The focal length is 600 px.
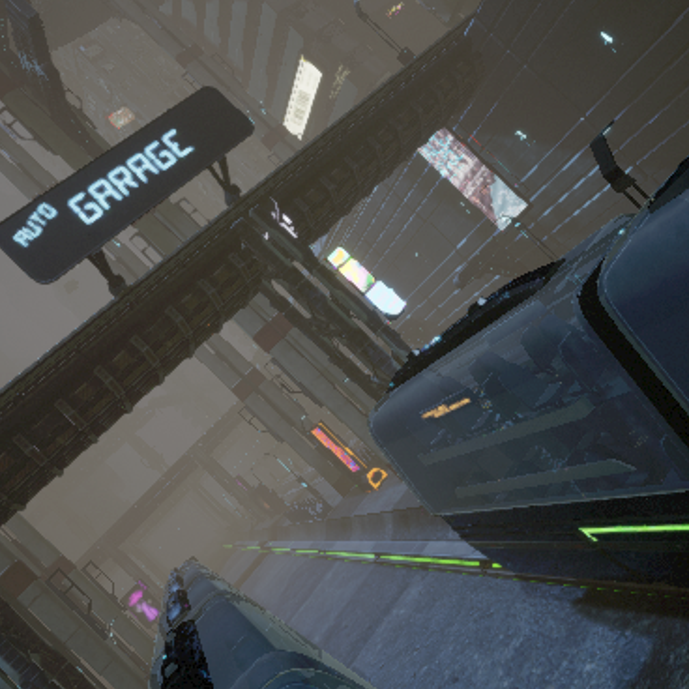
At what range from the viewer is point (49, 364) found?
1676cm

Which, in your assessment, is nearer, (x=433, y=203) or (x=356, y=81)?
(x=433, y=203)

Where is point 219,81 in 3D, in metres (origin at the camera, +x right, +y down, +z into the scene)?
(-9.44, -20.03, 45.66)

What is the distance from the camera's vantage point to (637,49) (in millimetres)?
21143

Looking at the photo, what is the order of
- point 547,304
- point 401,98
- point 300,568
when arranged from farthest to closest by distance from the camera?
point 300,568, point 547,304, point 401,98

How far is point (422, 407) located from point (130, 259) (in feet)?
101

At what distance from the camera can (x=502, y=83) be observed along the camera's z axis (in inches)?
1000

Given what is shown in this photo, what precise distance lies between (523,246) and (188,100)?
19460mm

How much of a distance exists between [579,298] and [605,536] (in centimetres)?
444

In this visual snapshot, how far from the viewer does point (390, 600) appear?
22122 millimetres

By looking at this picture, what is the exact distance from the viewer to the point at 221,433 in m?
71.7

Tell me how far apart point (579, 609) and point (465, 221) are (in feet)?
78.5

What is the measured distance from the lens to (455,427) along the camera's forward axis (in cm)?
1163

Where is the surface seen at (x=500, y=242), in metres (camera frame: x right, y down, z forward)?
(8.43, -5.48, 32.09)

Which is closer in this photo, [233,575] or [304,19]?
[304,19]

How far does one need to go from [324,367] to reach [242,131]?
1392 cm

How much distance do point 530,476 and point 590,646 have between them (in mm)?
4363

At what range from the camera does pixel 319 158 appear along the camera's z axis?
2102cm

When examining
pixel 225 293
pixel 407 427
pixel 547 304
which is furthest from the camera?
pixel 547 304

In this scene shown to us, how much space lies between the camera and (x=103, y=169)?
1648 centimetres

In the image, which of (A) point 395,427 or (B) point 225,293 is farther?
(B) point 225,293

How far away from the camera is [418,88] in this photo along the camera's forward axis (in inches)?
923

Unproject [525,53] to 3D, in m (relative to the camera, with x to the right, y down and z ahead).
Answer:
(7.23, -11.62, 23.80)
